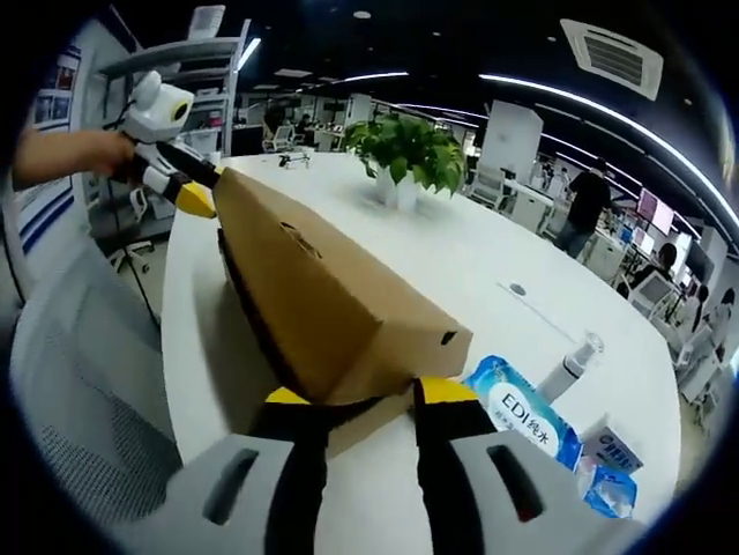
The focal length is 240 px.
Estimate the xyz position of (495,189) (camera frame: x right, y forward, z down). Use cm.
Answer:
(169.5, 283.7, -113.7)

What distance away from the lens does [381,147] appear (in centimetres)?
61.2

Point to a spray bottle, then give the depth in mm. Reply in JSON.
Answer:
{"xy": [568, 370], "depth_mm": 175}

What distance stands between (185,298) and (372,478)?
33.0 cm

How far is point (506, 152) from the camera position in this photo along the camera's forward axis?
4.366 metres

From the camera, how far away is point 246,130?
219.0 cm

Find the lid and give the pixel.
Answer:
(312, 289)

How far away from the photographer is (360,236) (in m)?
0.522

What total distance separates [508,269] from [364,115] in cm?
685.2

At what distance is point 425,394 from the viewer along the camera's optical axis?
0.091 metres

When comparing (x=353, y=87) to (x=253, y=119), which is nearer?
(x=253, y=119)

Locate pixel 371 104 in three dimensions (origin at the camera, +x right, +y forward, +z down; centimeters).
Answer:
(2.1, 561.5, -470.0)

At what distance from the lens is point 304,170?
1032 mm

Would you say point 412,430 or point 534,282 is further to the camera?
point 534,282

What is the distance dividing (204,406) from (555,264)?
91.6cm

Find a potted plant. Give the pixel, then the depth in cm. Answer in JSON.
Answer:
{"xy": [404, 149], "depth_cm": 59.6}

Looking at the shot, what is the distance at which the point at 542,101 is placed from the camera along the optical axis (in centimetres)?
305.4

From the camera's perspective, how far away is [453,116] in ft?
17.245

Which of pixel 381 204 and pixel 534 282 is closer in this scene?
pixel 534 282

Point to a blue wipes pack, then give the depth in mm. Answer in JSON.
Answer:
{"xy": [519, 416], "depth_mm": 174}

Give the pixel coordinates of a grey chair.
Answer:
[82,394]

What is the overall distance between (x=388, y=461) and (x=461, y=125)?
6985mm

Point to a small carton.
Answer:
(609, 449)
